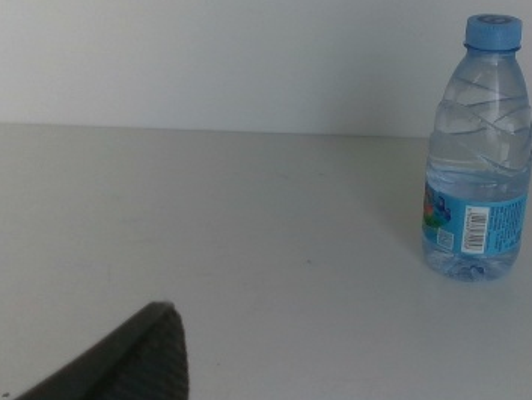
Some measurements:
If you covered the right half of this photo with your hand, would most of the blue cap at (492, 35) still be visible?
A. no
B. yes
A.
With col = int(2 * x / width), which index would the bottle at (478, 151) get, column 1 or column 0?
A. column 1
B. column 0
A.
If a hook dragged the bottle at (478, 151) horizontally until it lined up with the picture's centre, would it move right or left?
A. left
B. right
A.
